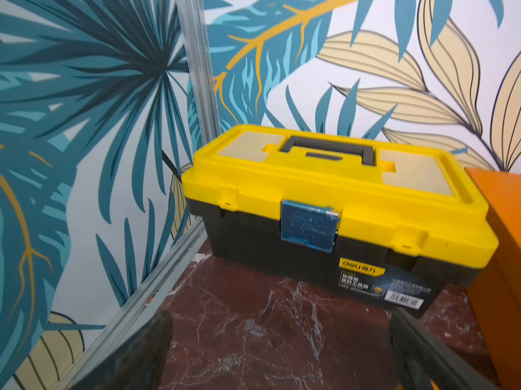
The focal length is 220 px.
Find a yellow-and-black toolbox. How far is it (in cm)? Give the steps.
Pixel: (359, 217)
Endpoints: (193, 164), (493, 252)
Size in pixels = √((493 - 193)² + (252 - 164)²) = 313 px
Actual size ≈ 32.7 cm
Depth = focal length · actual size / size in pixels = 220 · 32.7 / 313 = 23.0 cm
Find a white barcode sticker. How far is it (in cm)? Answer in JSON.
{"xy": [401, 298], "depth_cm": 28.2}
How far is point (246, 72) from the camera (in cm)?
43.9
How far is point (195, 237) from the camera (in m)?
0.445
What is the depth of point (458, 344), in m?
0.278
